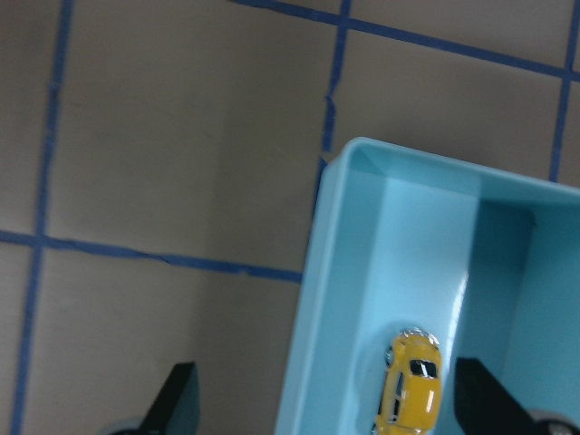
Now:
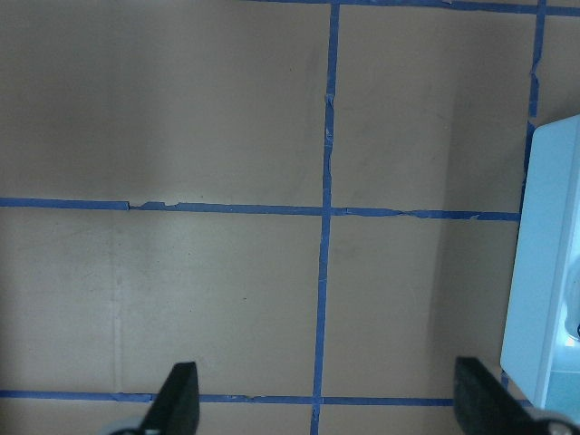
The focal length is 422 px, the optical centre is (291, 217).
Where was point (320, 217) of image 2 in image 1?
[28, 249]
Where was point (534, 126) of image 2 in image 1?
[324, 162]
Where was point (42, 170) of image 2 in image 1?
out of view
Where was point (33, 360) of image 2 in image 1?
out of view
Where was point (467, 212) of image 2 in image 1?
[235, 264]
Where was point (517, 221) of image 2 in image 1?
[298, 282]
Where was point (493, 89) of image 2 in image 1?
[278, 109]
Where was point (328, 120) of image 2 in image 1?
[50, 119]
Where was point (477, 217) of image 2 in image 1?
[248, 271]
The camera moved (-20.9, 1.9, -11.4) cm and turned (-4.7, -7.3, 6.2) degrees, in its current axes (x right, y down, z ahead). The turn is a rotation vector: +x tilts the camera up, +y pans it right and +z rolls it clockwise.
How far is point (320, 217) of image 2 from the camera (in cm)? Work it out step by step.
Match in image 1: (28, 249)
Lens distortion: small
Corrected for the turn = (28, 249) rotated by (4.7, 7.3, -6.2) degrees = (101, 237)
Disparity in x = 101 − 320 = -219 px
Pixels from centre = 101 − 291 = -190 px
Depth = (focal length × move right − pixels from centre × move ahead) ÷ disparity = (422 × (-20.9) − (-190) × (-11.4)) ÷ (-219) = (-8819.8 − 2166) ÷ (-219) = -10985.8 ÷ (-219) = 50.2 cm
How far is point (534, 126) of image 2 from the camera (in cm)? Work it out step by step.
Match in image 1: (324, 162)
Lens distortion: small
Corrected for the turn = (324, 162) rotated by (4.7, 7.3, -6.2) degrees = (371, 119)
Disparity in x = 371 − 534 = -163 px
Pixels from centre = 371 − 291 = 80 px
Depth = (focal length × move right − pixels from centre × move ahead) ÷ disparity = (422 × (-20.9) − 80 × (-11.4)) ÷ (-163) = (-8819.8 − (-912)) ÷ (-163) = -7907.8 ÷ (-163) = 48.5 cm
